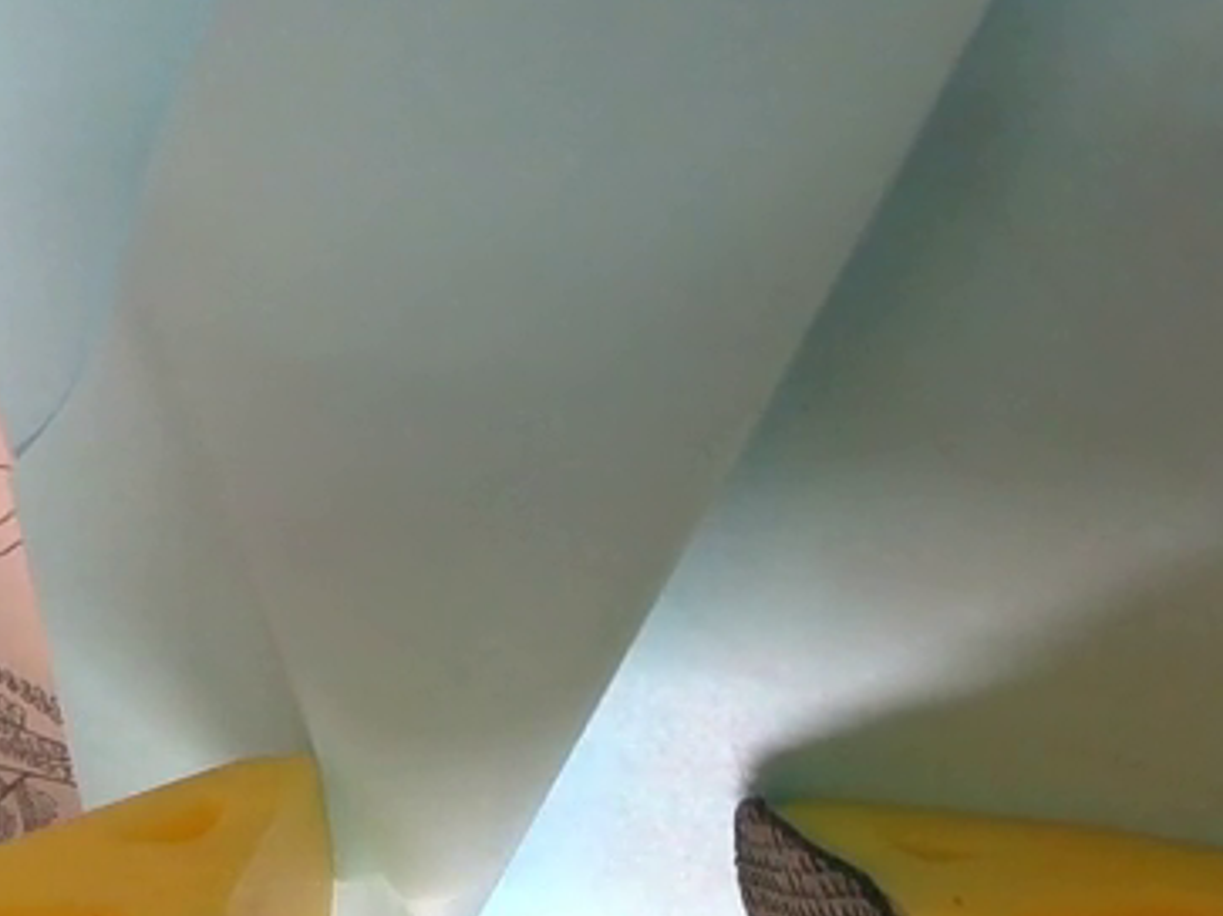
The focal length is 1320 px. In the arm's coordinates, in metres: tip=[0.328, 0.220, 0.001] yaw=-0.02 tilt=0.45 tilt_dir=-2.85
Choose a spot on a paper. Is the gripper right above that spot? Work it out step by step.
Paper: at (594, 106)
Going straight down, the gripper lands at: (591, 796)
Error right in the picture ≈ 0.002 m
Error up in the picture ≈ 0.055 m
Picture right, in the arm's axes = (cos(yaw), sin(yaw)) = (cos(-0.02), sin(-0.02)) = (1.000, -0.020)
Picture up, in the arm's axes = (-sin(yaw), cos(yaw)) = (0.020, 1.000)
Move = error right * picture right + error up * picture up = 0.002 * (1.000, -0.020) + 0.055 * (0.020, 1.000) = (0.003, 0.055) m
New position = tip + move = (0.328, 0.220) + (0.003, 0.055) = (0.331, 0.275) m
Distance to move = sqrt(0.003^2 + 0.055^2) = 0.055 m
Lined up (within 0.02 m)? 0.055 >= 0.02, so no
